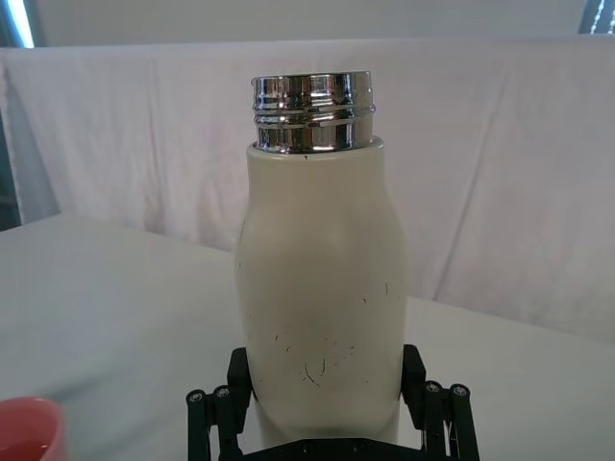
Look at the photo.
Q1. What margin of depth does the surface at column 21, row 54 have over the thermos at pixel column 323, row 289? In inches, please.
A1. Behind the thermos at pixel column 323, row 289, at a greater camera distance, sits the surface at column 21, row 54, by 24.4 inches.

Q2. Tell me the distance from the viewpoint to the surface at column 496, row 134. In inches, please.
A2. The distance from the camera to the surface at column 496, row 134 comes out to 17.2 inches.

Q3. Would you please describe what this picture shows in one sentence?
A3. A cream-coloured bottle with a shiny metal top is held between black gripper fingers above a white surface, with a pale cloth behind it and part of a pinkish-red object at the lower left.

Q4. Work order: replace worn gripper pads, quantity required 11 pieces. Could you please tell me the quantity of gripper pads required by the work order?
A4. 11 pieces

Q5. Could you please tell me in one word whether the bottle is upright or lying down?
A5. Upright

Q6. Along the viewing direction, how far away is the surface at column 579, row 247? In inches, please.
A6. The camera sees the surface at column 579, row 247 at a depth of 17.4 inches.

Q7. Checking: how far is the surface at column 144, row 388 from my camera right now? In inches, please.
A7. The camera is separated from the surface at column 144, row 388 by 13.3 inches.

